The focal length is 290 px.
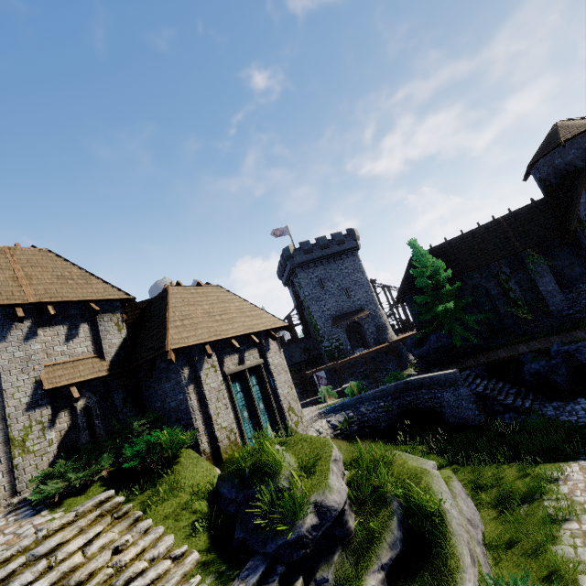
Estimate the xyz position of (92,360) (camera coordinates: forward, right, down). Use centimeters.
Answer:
(1118, -767, 257)

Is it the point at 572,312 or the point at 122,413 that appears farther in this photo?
the point at 572,312

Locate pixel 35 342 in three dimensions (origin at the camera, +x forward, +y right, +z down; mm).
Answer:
(9984, -8783, 1700)

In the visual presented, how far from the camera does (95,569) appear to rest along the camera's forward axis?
5.79m

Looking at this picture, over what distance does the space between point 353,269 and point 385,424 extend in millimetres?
28042

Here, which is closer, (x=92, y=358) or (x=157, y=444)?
(x=157, y=444)

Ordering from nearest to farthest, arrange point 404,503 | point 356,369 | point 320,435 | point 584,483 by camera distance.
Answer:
point 404,503, point 584,483, point 320,435, point 356,369

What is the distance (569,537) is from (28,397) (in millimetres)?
15303

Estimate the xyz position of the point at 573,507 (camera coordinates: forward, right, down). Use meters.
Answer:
(7.49, 7.18, 5.49)

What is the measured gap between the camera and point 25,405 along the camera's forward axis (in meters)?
9.23

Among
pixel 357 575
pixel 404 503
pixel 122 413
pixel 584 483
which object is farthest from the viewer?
pixel 122 413

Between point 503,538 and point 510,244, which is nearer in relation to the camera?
point 503,538

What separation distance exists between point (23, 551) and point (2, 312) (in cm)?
719

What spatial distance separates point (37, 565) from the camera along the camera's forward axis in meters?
5.64

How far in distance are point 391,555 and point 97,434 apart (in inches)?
393

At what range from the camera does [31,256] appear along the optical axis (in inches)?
471

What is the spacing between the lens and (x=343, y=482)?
22.8 ft

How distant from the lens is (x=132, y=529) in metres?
6.79

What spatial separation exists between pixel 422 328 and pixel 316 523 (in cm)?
1939

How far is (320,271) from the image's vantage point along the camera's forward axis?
41906 mm

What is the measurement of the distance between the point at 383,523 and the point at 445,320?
1777 centimetres

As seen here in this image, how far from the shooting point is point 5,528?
684 cm

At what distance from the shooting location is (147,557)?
6141mm
